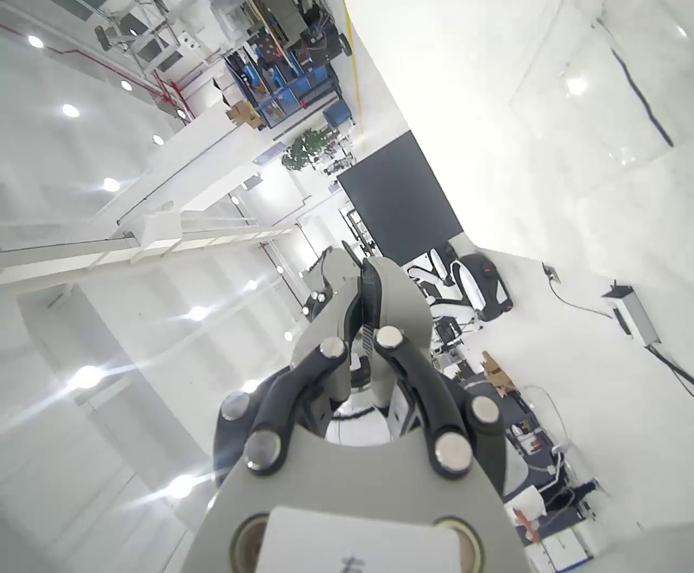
Measured from the camera, pixel <435, 227> is 1.73 meters away.
The estimated depth of pixel <419, 225> from the camera is 1.72 meters.
From the lens, pixel <615, 57> is about 0.14 meters away.
